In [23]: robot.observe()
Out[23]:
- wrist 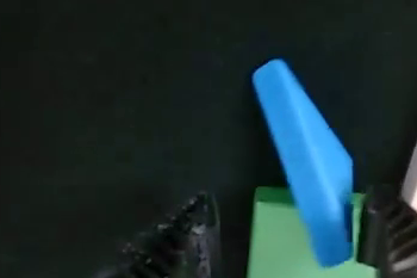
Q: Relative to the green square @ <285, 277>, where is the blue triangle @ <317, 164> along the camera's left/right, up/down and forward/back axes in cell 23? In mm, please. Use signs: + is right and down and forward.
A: [6, -31, -22]
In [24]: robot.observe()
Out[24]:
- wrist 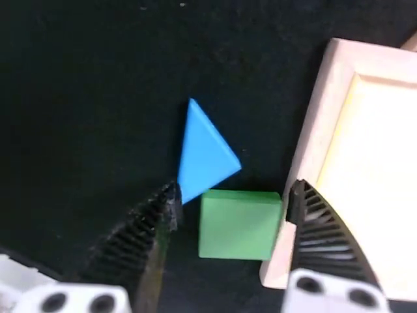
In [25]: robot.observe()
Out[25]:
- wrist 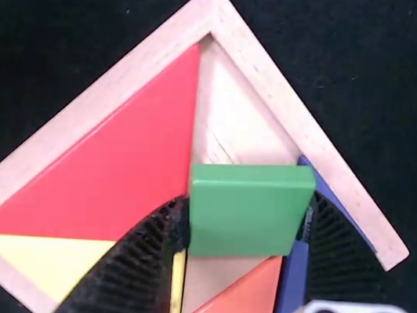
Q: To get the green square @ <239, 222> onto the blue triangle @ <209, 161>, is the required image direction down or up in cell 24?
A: up
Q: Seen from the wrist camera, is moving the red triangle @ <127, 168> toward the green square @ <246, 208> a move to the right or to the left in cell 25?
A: right
